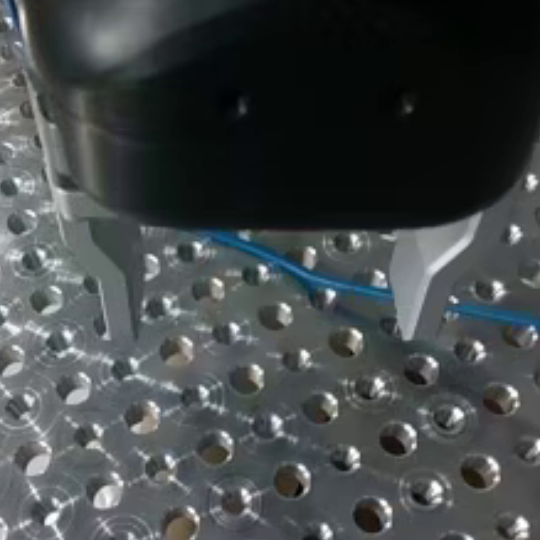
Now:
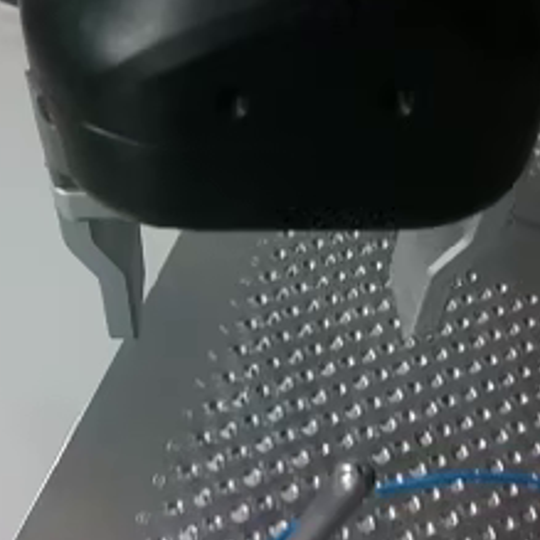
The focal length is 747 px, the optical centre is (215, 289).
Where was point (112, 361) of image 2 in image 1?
out of view
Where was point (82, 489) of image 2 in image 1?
out of view
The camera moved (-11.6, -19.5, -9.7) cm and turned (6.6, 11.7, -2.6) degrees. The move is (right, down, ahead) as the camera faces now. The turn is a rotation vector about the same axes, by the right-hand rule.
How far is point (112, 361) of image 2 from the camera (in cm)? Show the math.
Match in image 1: out of view, so can't triangulate
Depth by eye ≈ 40.7 cm
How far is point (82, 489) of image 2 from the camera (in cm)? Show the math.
Match in image 1: out of view, so can't triangulate
Depth by eye ≈ 36.2 cm
